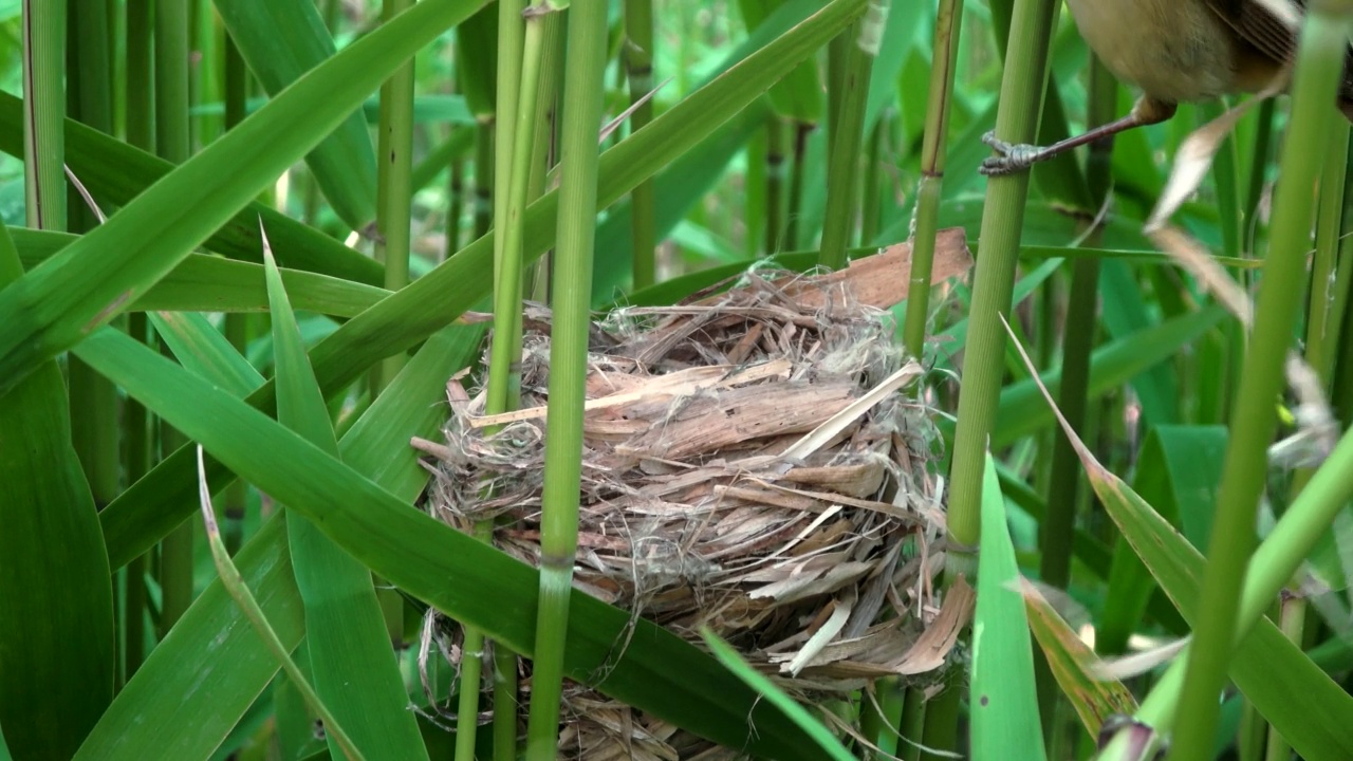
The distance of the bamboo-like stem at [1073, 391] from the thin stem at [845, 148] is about 11.5 centimetres.
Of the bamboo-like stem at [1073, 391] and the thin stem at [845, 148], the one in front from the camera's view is the thin stem.
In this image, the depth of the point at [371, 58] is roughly 30.2 centimetres.
